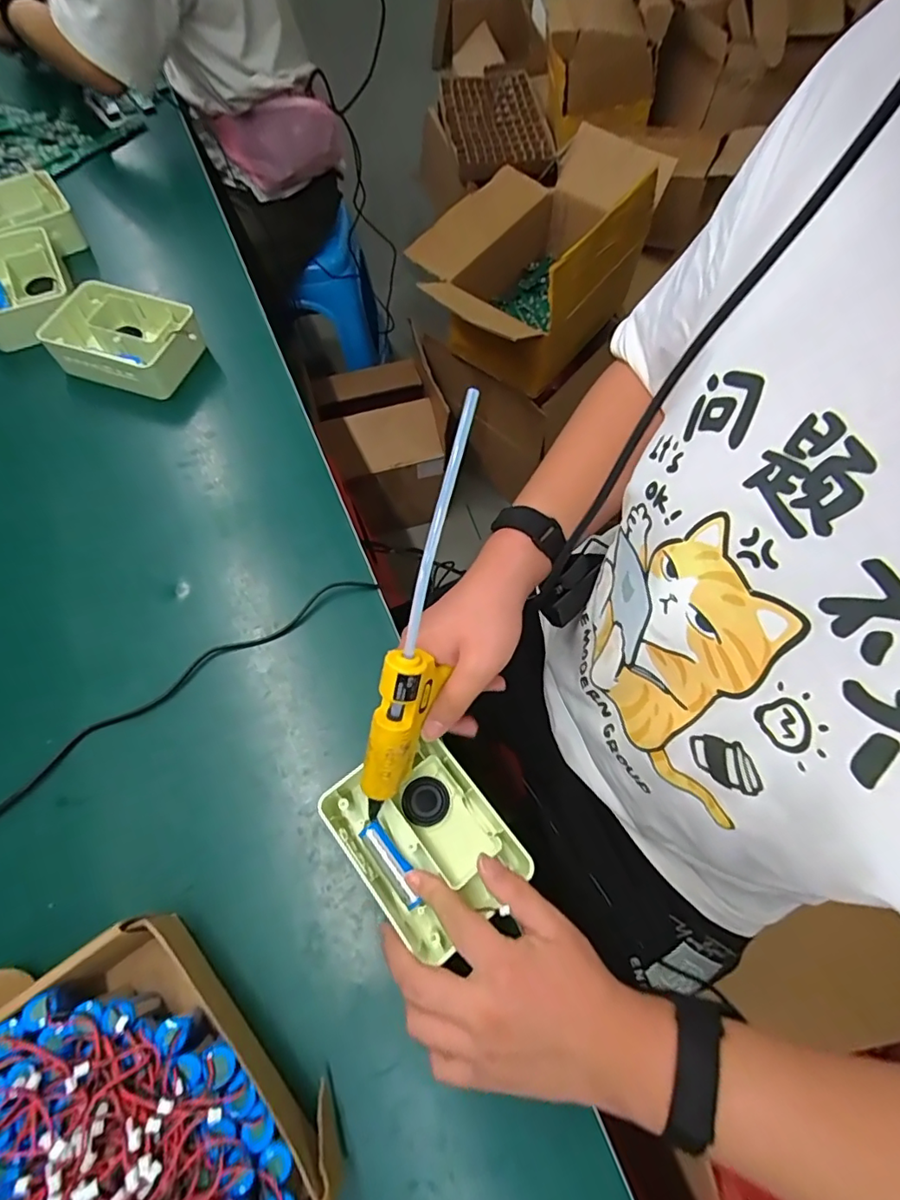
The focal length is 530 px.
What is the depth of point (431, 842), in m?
0.392
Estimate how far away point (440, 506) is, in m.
0.350
